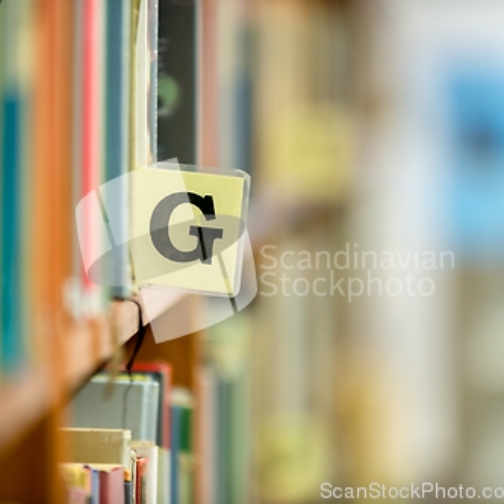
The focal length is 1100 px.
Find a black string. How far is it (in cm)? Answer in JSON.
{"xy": [133, 357], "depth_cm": 68.3}
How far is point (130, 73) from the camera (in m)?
0.637
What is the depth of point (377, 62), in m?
0.772
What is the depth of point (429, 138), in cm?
76.6
